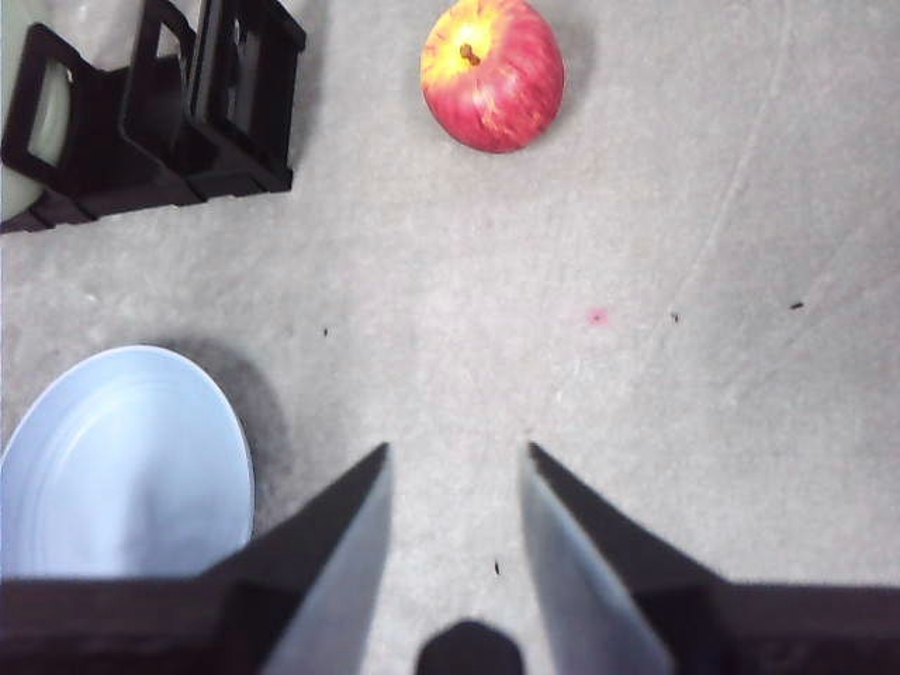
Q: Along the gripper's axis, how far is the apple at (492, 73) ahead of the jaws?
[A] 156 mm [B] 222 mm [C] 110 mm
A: B
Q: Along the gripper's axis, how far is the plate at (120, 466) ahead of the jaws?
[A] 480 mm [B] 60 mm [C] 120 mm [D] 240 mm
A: D
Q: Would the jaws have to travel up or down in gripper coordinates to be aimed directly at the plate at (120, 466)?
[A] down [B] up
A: A
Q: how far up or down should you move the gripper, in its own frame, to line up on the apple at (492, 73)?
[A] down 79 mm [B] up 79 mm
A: B
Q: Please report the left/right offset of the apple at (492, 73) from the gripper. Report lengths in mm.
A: Right 16 mm.
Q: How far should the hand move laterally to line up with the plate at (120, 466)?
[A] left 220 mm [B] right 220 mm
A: A
